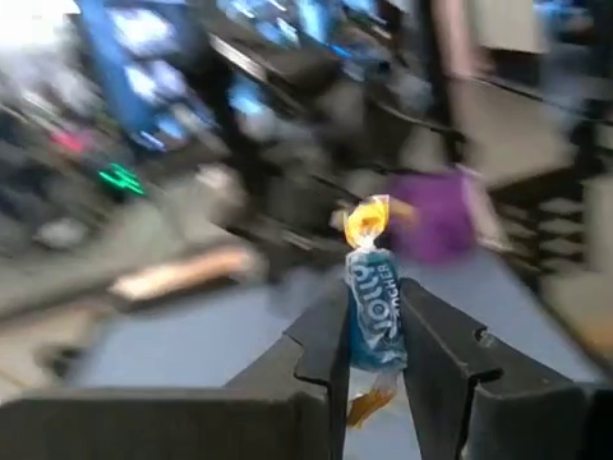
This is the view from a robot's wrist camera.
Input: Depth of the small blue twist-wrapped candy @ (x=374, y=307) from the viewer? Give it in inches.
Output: 3.9 inches
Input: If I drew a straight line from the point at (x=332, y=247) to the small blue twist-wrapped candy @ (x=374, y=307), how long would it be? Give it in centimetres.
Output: 31.4 centimetres
